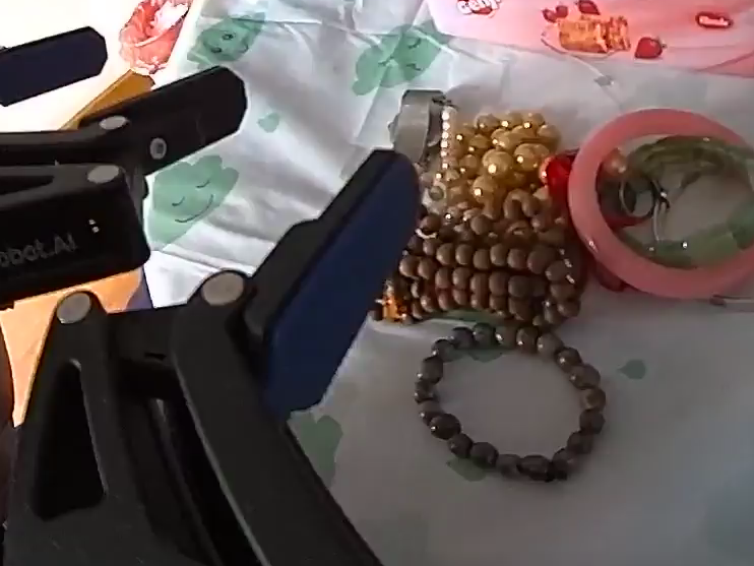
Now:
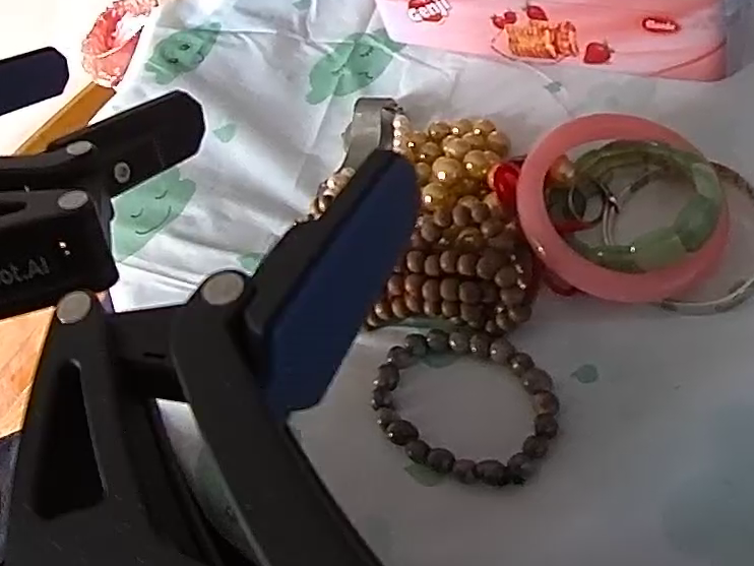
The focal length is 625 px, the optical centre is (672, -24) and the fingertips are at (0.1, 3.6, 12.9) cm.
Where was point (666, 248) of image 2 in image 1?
[718, 245]
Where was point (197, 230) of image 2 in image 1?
[240, 219]
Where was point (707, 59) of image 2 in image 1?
out of view
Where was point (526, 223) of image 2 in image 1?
[577, 217]
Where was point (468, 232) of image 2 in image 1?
[518, 225]
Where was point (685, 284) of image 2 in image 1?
[736, 280]
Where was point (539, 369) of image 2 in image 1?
[586, 364]
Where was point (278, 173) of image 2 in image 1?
[323, 164]
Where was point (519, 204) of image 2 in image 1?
[570, 198]
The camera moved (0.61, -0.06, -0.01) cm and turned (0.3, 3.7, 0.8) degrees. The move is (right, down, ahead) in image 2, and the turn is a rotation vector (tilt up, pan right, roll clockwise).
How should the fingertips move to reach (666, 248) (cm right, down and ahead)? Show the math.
Same point in image 1: (718, 245)
Lens distortion: too large to triangulate
Depth ≈ 18.9 cm
Right of the camera ≈ -0.2 cm
Down from the camera ≈ 8.8 cm
Offset = (right, down, depth) − fingertips = (-0.2, 8.8, 18.9) − (0.1, 3.6, 12.9) = (-0.3, 5.2, 6.0) cm
Between the fingers? no
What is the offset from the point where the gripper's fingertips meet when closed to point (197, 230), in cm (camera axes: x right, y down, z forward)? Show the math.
Same point in image 1: (240, 219)
Lens distortion: too large to triangulate
Depth ≈ 19.5 cm
Right of the camera ≈ -20.6 cm
Down from the camera ≈ 11.0 cm
Offset = (right, down, depth) − fingertips = (-20.6, 11.0, 19.5) − (0.1, 3.6, 12.9) = (-20.7, 7.4, 6.6) cm
Between the fingers? no
